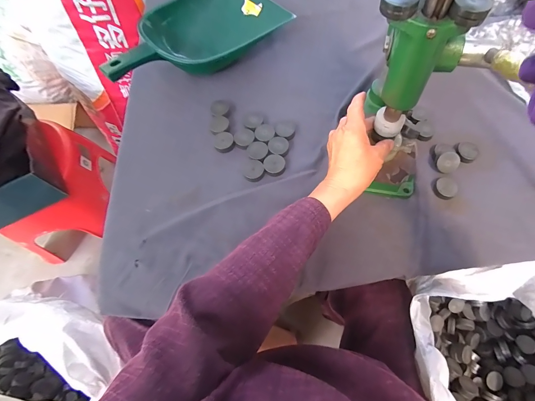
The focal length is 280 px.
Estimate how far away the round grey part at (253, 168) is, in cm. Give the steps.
Opposite edges: (253, 159), (253, 181)
Actual span: about 3.4 cm
Span in the image = 181 - 159 = 22 px
Depth = focal length * actual span / span in the image = 280 * 3.4 / 22 = 43.3 cm
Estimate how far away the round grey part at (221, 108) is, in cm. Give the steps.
Opposite edges: (210, 108), (230, 108)
Actual span: about 3.5 cm
Span in the image = 230 - 210 = 20 px
Depth = focal length * actual span / span in the image = 280 * 3.5 / 20 = 49.0 cm
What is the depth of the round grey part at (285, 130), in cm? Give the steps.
Opposite edges: (274, 130), (295, 130)
Actual span: about 3.5 cm
Span in the image = 295 - 274 = 21 px
Depth = focal length * actual span / span in the image = 280 * 3.5 / 21 = 46.7 cm
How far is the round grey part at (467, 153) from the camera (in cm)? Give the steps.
Opposite edges: (456, 151), (479, 151)
Actual span: about 3.8 cm
Span in the image = 479 - 456 = 23 px
Depth = focal length * actual span / span in the image = 280 * 3.8 / 23 = 46.3 cm
